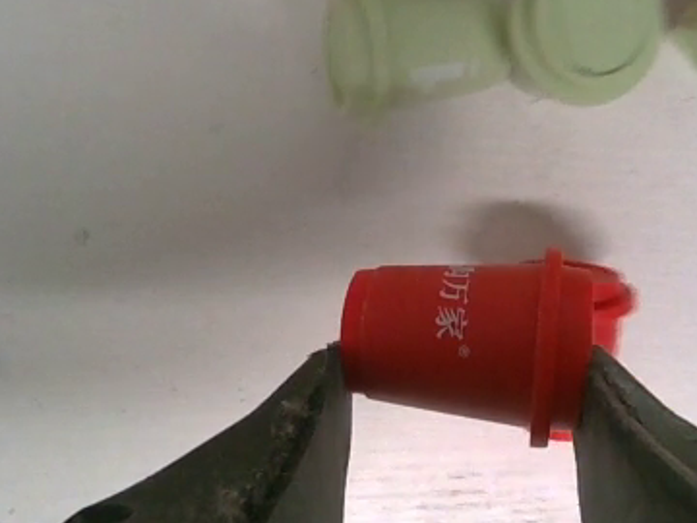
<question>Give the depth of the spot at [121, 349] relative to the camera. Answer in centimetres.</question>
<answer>around 21.2cm</answer>
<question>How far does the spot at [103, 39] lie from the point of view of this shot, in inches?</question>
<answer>around 8.1in</answer>
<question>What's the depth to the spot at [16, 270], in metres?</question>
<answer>around 0.210m</answer>
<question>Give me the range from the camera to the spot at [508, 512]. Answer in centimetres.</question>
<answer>around 22.0cm</answer>
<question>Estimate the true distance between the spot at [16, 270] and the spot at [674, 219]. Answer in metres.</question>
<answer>around 0.184m</answer>
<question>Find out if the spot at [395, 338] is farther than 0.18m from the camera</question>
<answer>no</answer>
